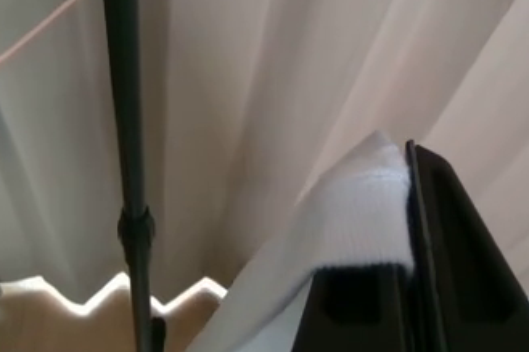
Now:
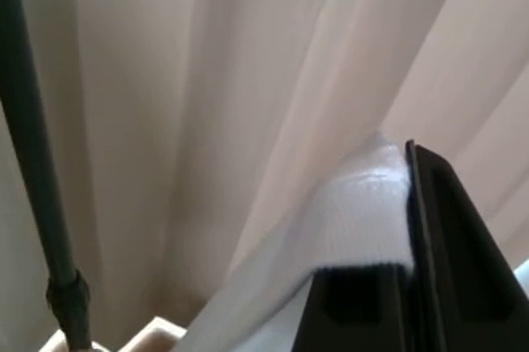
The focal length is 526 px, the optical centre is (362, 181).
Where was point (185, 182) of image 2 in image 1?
[249, 147]
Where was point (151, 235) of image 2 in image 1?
[211, 195]
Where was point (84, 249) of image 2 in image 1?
[150, 199]
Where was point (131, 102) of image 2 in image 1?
[209, 62]
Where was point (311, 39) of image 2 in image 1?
[384, 17]
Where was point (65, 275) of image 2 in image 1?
[137, 207]
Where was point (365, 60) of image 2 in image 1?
[434, 44]
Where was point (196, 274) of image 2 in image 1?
[248, 238]
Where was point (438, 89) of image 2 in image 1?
[503, 81]
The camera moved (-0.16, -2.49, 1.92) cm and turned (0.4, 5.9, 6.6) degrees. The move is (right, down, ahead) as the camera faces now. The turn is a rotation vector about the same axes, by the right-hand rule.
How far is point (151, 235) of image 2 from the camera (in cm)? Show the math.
Same point in image 1: (211, 195)
Lens distortion: small
Corrected for the turn = (211, 195) rotated by (-0.4, -5.9, -6.6) degrees = (153, 220)
Disparity in y = 220 - 235 = -15 px
Pixels from centre = 220 - 181 = 39 px
Depth = (focal length * move down - pixels from centre * move ahead) / disparity = (526 * (-2.49) - 39 * 1.92) / (-15) = (-1309.74 - 74.88) / (-15) = -1384.62 / (-15) = 92.3 cm
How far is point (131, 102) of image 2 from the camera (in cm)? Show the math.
Same point in image 1: (209, 62)
Lens distortion: small
Corrected for the turn = (209, 62) rotated by (-0.4, -5.9, -6.6) degrees = (135, 84)
Disparity in y = 84 - 102 = -18 px
Pixels from centre = 84 - 181 = -97 px
Depth = (focal length * move down - pixels from centre * move ahead) / disparity = (526 * (-2.49) - (-97) * 1.92) / (-18) = (-1309.74 - (-186.24)) / (-18) = -1123.5 / (-18) = 62.4 cm
